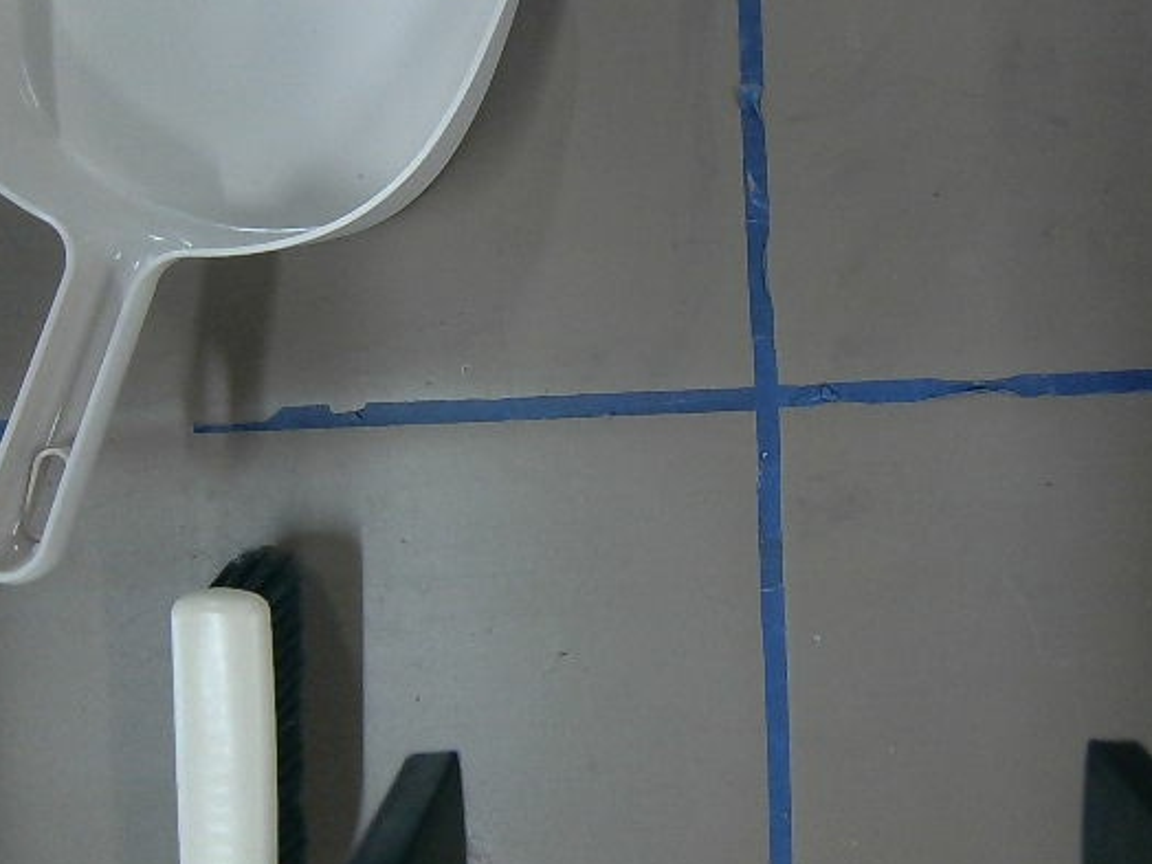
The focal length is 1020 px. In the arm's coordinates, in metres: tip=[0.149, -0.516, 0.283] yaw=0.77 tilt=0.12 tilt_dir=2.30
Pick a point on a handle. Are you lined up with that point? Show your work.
Handle: pixel (49, 451)
Going straight down, the gripper lands at: (718, 540)
Offset right in the image ≈ -0.241 m
Offset up in the image ≈ 0.047 m
Image right, in the arm's axes = (cos(yaw), sin(yaw)) = (cos(0.77), sin(0.77)) = (0.718, 0.696)
Image up, in the arm's axes = (-sin(yaw), cos(yaw)) = (-0.696, 0.718)
Move = offset right × image right + offset up × image up = -0.241 × (0.718, 0.696) + 0.047 × (-0.696, 0.718) = (-0.206, -0.134) m
New position = tip + move = (0.149, -0.516) + (-0.206, -0.134) = (-0.057, -0.650) m
Distance to move = √((-0.206)² + (-0.134)²) = 0.246 m
Lined up (within 0.02 m)? 0.246 ≥ 0.02, so no
